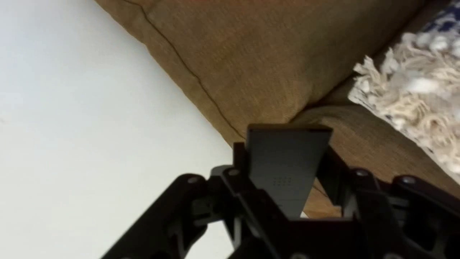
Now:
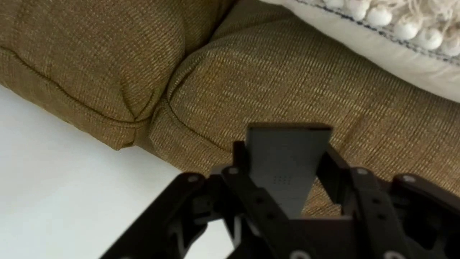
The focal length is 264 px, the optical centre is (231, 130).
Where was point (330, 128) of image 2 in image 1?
moved
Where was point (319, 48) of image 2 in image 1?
[412, 143]
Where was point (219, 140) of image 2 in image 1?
hidden
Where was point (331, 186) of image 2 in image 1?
on the gripper
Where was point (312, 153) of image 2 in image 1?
on the gripper
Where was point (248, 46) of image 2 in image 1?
[355, 123]
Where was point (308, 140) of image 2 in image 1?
moved
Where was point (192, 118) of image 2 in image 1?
hidden
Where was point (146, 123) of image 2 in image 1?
hidden
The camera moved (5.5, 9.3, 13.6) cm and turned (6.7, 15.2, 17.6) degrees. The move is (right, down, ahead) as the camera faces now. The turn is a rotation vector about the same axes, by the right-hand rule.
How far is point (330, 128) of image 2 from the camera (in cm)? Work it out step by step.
Match in image 1: it moved, so can't triangulate
Depth: about 14.4 cm
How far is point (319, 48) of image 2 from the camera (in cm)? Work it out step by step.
Match in image 1: (412, 143)
Lens distortion: small
Corrected for the turn = (412, 143) rotated by (-6.7, -15.2, -17.6) degrees = (325, 131)
Parallax in y = 131 - 48 = 83 px
Pixels from centre = 131 - 130 = 1 px
Depth = (focal length * move down - pixels from centre * move ahead) / parallax = (264 * 9.3 - 1 * 13.6) / 83 = (2455.2 - 13.6) / 83 = 2441.6 / 83 = 29.4 cm
